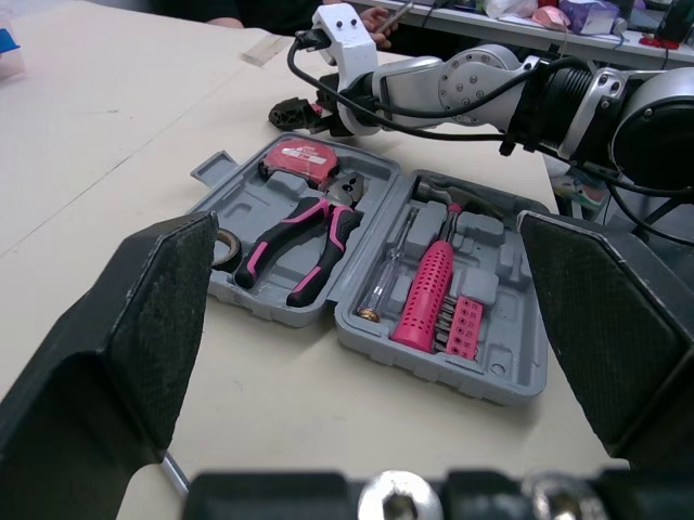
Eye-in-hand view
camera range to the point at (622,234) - 72mm
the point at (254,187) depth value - 352mm
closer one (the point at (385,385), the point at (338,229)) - The point at (385,385)
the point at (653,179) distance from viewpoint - 268mm
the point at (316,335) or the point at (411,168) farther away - The point at (411,168)
